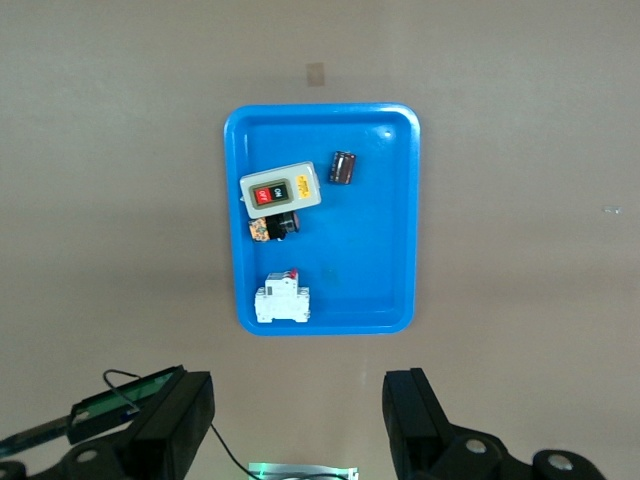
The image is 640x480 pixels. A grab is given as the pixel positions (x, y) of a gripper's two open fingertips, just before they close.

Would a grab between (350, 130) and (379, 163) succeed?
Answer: No

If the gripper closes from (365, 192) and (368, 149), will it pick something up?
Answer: No

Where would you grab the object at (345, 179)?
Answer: [[325, 164], [359, 171]]

